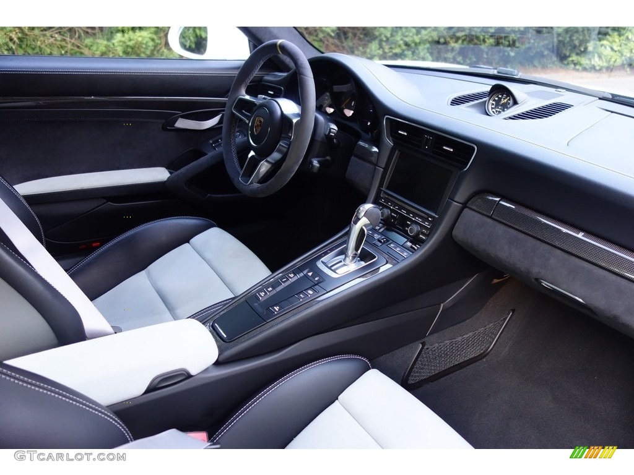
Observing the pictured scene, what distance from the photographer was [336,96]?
1.93 m

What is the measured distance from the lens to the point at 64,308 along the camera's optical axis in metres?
1.02

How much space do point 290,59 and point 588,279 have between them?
3.27 feet

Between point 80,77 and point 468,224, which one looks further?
point 80,77

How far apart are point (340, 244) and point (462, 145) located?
0.48m

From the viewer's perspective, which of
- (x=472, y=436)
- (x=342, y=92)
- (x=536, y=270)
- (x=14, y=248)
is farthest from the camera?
(x=342, y=92)

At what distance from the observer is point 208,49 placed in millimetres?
2297

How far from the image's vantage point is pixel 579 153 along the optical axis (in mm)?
1265

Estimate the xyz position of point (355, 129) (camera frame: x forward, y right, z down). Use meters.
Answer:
(1.88, 0.14, -0.39)

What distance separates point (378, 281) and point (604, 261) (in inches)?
23.0

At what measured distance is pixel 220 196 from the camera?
2324mm

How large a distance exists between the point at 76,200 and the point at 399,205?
50.3 inches

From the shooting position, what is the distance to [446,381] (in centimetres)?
173

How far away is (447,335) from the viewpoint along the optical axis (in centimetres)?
179

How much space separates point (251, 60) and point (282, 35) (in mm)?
556

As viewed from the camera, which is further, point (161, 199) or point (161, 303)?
point (161, 199)

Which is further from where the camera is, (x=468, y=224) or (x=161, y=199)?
(x=161, y=199)

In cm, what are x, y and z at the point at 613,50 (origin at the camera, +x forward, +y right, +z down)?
(150, 85, -54)

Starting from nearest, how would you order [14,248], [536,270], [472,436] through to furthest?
[14,248]
[536,270]
[472,436]

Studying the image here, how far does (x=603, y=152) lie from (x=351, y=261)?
0.72 metres

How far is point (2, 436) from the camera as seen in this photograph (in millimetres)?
743

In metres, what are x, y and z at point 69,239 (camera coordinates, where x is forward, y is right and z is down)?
(2.09, -0.99, 0.01)

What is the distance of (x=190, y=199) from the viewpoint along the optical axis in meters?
2.26
